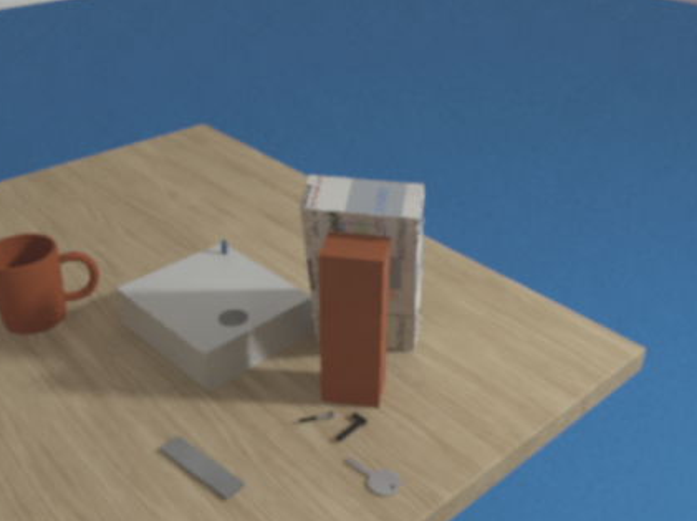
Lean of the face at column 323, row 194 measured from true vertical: 73 degrees
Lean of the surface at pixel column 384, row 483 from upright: 89 degrees
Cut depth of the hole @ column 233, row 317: 16 mm
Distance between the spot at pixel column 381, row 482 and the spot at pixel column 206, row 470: 145 mm
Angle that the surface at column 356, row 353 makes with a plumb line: 0 degrees
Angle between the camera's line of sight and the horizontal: 31 degrees
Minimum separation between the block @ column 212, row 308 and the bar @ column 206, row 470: 64 mm
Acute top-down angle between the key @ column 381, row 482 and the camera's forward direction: 66 degrees
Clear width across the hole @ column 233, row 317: 30 mm
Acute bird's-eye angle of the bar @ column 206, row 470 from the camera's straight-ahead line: 50 degrees
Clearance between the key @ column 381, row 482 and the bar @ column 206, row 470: 87 mm
